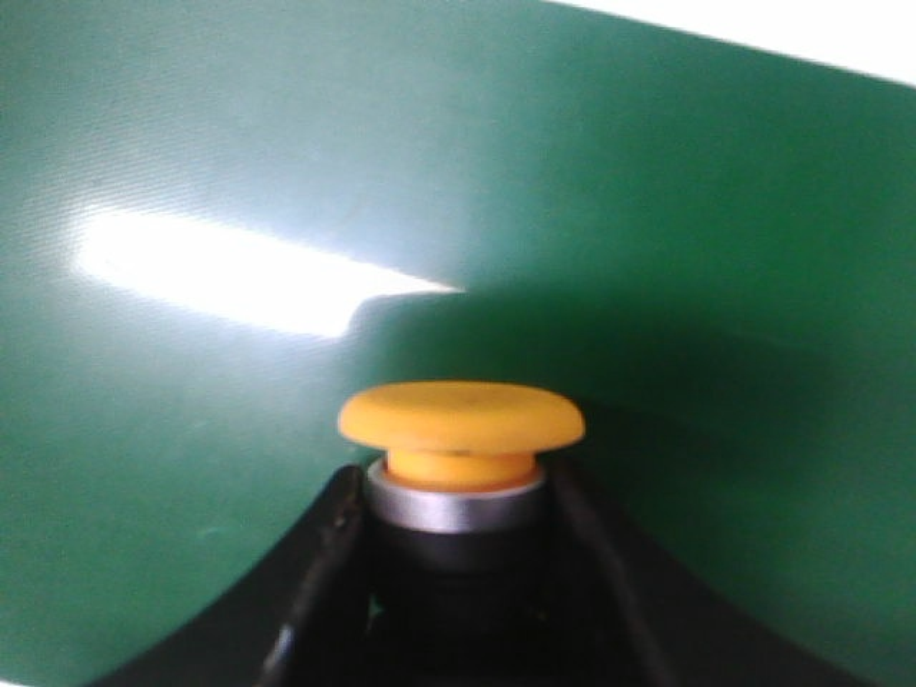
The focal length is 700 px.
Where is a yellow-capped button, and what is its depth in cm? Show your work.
Location: (450, 435)
Endpoints: (345, 436), (581, 436)
Span in the image = 581 − 345 = 236 px
Actual span ≈ 3.5 cm
Depth = focal length × actual span / span in the image = 700 × 3.5 / 236 = 10.4 cm
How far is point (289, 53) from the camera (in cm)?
13.1
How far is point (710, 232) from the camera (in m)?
0.130
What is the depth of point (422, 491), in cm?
9.6
